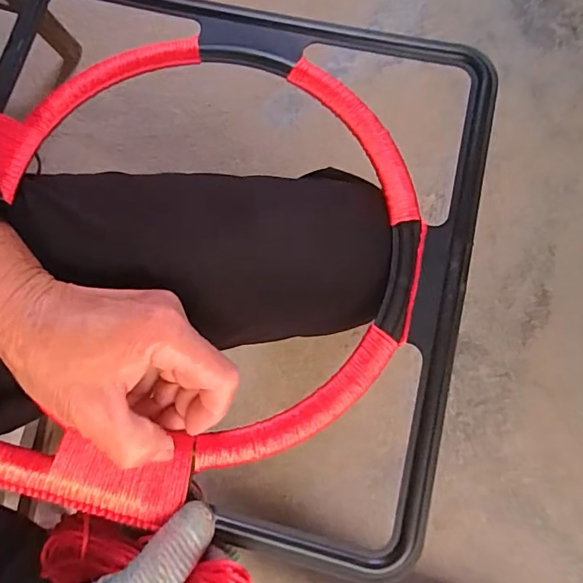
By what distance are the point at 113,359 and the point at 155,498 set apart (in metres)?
0.09

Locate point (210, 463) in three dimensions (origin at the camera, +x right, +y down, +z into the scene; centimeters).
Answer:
(-4.8, 9.6, 27.6)

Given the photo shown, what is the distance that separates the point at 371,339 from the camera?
11.36 inches

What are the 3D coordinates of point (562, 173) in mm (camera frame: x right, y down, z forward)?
(485, -220, 909)

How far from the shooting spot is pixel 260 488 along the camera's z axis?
0.79 meters

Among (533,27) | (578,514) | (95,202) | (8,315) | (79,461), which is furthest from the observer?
(533,27)

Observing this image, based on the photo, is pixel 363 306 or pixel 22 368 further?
pixel 363 306

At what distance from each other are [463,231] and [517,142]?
2.357 ft

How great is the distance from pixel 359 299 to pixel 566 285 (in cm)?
71.4

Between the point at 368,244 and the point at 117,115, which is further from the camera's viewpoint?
the point at 117,115

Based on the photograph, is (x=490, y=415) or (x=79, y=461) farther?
(x=490, y=415)

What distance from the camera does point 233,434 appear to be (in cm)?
27.9

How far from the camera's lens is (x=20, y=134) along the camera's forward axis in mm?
295

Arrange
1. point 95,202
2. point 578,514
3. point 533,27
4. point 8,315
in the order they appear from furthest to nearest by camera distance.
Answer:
point 533,27, point 578,514, point 95,202, point 8,315

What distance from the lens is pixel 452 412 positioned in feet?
2.69

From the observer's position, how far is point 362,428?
32.03 inches

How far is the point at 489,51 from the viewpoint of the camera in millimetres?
930

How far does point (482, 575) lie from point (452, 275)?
0.69 metres

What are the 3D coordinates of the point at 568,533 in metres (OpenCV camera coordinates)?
(0.418, 0.367, 0.816)

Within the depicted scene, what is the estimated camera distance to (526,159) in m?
0.90

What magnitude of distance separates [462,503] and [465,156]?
0.67 metres

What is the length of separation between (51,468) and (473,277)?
75.9 centimetres

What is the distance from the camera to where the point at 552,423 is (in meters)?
0.83
